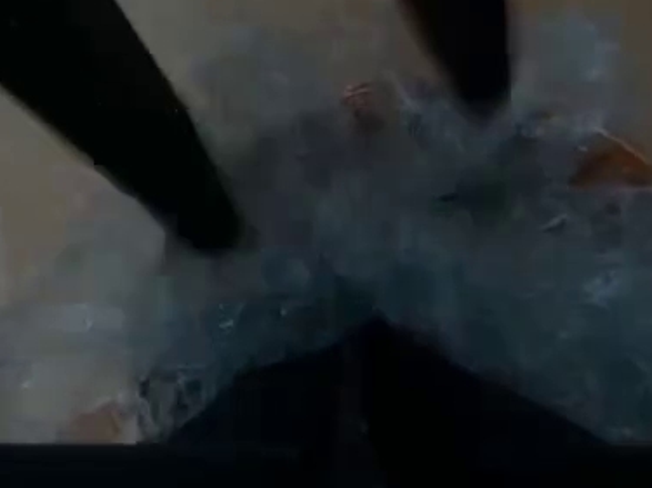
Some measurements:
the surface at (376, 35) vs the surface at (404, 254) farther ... surface at (376, 35)
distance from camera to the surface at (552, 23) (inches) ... 7
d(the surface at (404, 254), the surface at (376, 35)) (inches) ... 3
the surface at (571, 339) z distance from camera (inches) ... 5
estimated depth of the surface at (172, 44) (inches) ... 7
